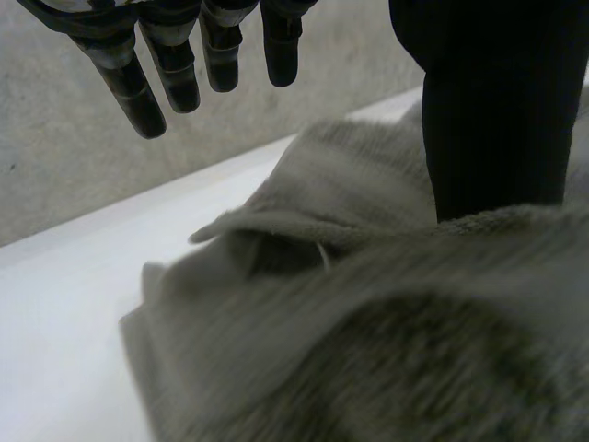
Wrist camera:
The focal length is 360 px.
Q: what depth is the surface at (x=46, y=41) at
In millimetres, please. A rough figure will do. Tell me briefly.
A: Around 515 mm.
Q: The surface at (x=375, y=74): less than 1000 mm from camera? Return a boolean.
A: True
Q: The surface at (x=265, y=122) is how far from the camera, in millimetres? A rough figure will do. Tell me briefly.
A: 664 mm from the camera.
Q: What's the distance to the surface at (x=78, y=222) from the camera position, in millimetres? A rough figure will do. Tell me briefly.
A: Maybe 573 mm.
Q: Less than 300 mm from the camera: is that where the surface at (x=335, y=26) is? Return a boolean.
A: False
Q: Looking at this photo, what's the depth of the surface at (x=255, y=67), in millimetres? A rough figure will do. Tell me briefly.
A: I'd say 638 mm.
